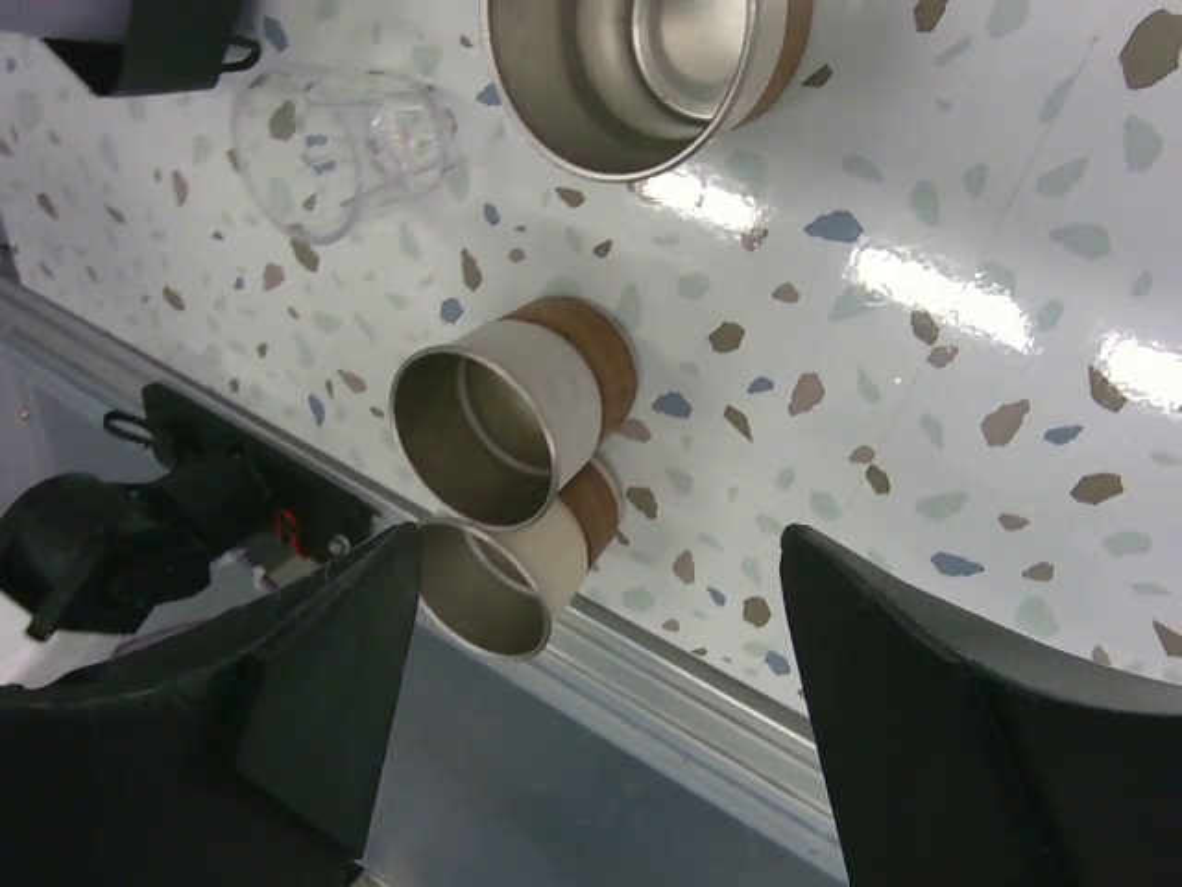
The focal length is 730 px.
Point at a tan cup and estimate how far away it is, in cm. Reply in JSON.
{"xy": [503, 411], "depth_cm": 33.5}
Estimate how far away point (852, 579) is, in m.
0.109
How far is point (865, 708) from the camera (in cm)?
10.1
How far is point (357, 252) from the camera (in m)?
0.369
